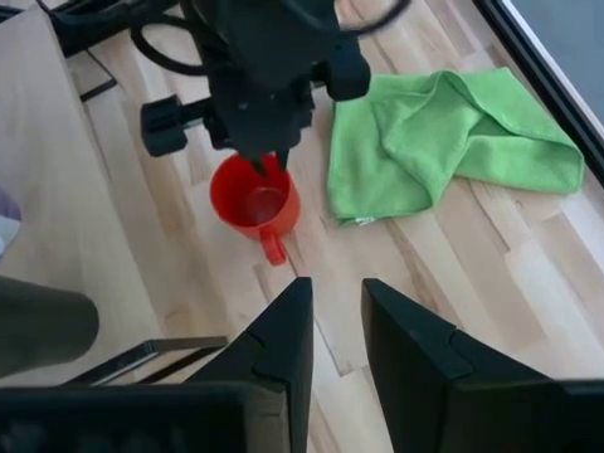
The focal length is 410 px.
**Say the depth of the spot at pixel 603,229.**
445 millimeters

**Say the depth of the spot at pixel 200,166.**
535 millimeters

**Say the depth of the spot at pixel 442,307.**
451 millimeters

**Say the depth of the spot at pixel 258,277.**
489 millimeters

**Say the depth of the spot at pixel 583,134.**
460 millimeters

